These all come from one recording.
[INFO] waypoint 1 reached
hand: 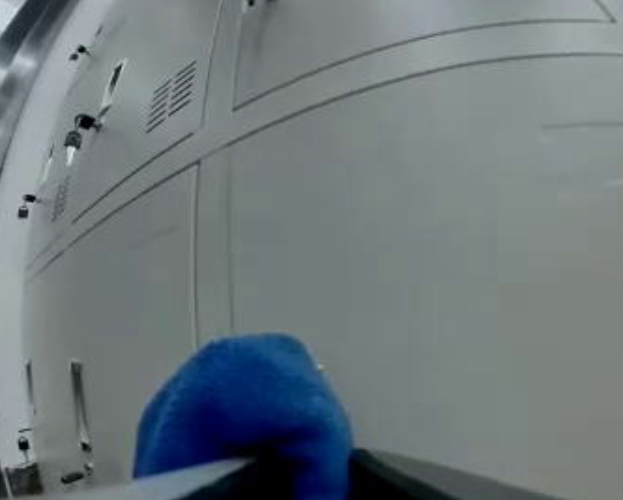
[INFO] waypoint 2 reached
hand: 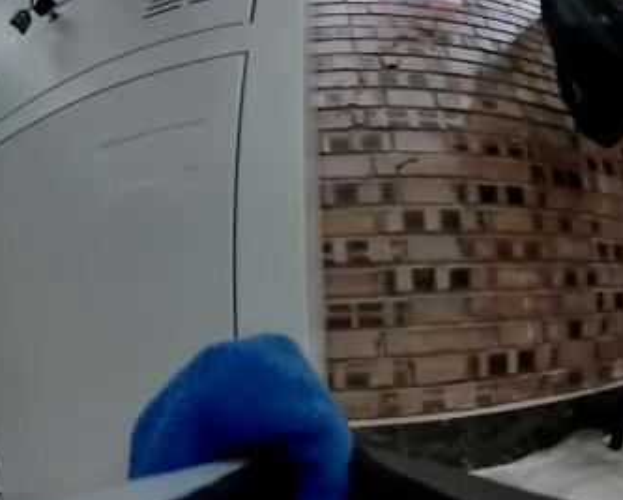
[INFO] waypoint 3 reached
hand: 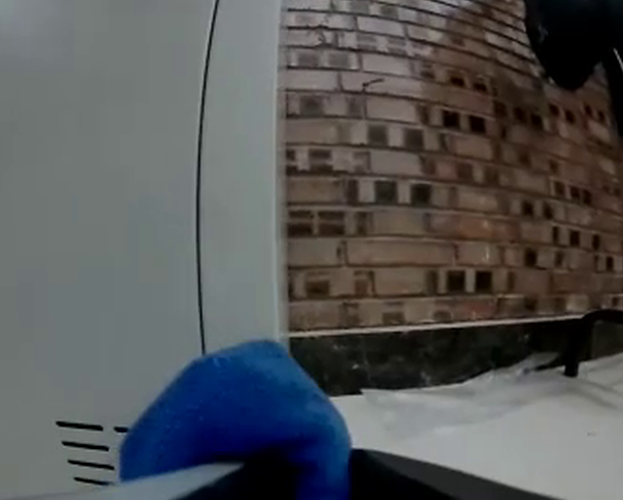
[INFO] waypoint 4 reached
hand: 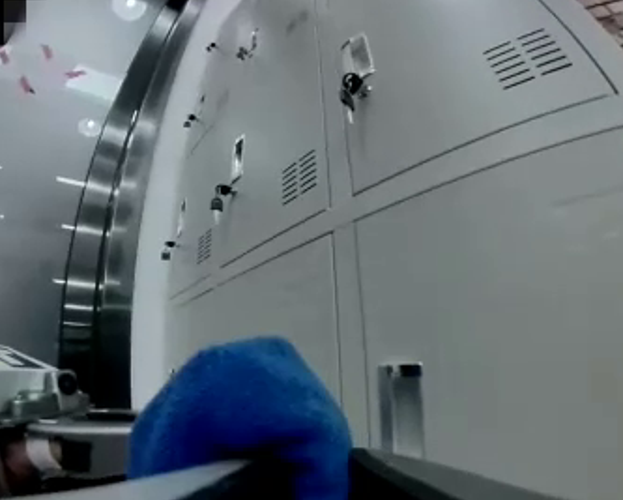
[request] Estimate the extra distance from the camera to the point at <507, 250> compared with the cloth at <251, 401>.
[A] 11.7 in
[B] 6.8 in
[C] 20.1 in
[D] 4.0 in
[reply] [D]
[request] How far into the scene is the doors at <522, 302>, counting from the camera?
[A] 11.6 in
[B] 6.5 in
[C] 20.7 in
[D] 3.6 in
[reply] [B]
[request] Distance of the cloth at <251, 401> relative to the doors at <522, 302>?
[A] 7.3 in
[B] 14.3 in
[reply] [A]
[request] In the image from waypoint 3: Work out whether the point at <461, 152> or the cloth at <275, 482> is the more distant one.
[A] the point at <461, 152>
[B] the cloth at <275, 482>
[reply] [A]
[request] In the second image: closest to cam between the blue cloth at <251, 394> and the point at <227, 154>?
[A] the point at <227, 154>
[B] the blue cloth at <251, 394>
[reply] [B]
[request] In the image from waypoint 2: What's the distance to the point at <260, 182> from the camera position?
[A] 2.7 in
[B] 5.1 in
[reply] [B]
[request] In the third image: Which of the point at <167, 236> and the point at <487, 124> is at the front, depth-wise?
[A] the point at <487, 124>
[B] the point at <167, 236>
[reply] [B]
